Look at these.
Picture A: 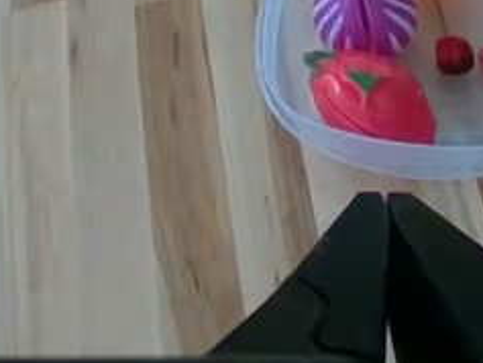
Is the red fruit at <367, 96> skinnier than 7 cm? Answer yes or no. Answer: yes
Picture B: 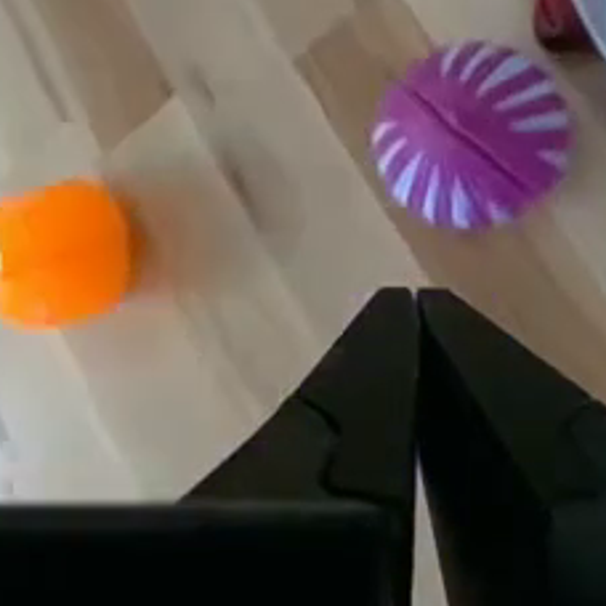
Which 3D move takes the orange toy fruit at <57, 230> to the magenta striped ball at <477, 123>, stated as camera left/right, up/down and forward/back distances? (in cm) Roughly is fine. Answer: right by 13, up by 3, back by 5
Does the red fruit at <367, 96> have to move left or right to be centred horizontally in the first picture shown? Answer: left
